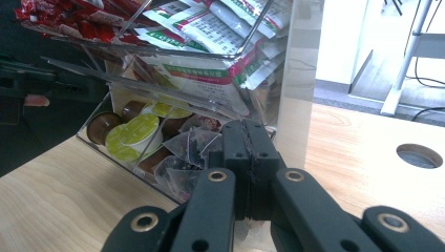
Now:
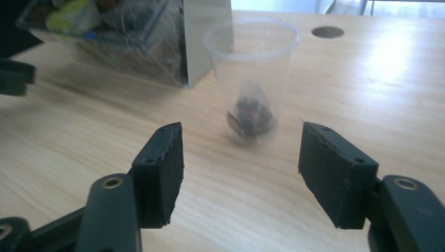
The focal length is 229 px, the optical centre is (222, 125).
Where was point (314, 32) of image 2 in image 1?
[399, 152]
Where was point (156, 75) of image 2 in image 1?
hidden
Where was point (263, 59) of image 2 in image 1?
out of view
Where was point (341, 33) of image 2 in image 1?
[439, 160]
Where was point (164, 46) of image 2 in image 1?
hidden
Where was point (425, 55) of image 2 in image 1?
out of view
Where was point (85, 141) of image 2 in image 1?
out of view
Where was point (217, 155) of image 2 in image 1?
out of view
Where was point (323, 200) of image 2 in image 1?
on the gripper
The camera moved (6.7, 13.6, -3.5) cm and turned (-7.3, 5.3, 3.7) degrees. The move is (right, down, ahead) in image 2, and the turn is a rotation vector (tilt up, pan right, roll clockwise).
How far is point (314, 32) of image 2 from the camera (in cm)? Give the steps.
In image 1: (399, 152)
Lens distortion: small
Corrected for the turn = (399, 152) rotated by (7.3, -5.3, -3.7) degrees = (367, 112)
Parallax in y = 112 - 32 = 80 px
Pixels from centre = 112 - 125 = -13 px
Depth = (focal length * move down - pixels from centre * move ahead) / parallax = (229 * 13.6 - (-13) * (-3.5)) / 80 = (3114.4 - 45.5) / 80 = 3068.9 / 80 = 38.4 cm
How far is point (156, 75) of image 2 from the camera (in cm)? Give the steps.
In image 1: hidden, so can't triangulate
Estimated depth: about 28.8 cm
